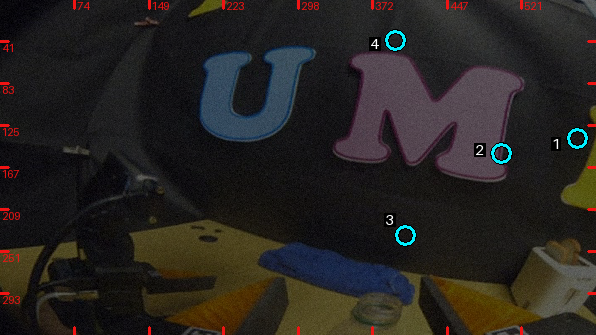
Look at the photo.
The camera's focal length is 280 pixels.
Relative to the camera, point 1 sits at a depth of 38.7cm.
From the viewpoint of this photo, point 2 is 49.1cm away.
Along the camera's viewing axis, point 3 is 61.7cm out.
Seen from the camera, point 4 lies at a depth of 55.6cm.
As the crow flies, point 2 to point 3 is 33.8cm.
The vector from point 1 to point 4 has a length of 55.0cm.
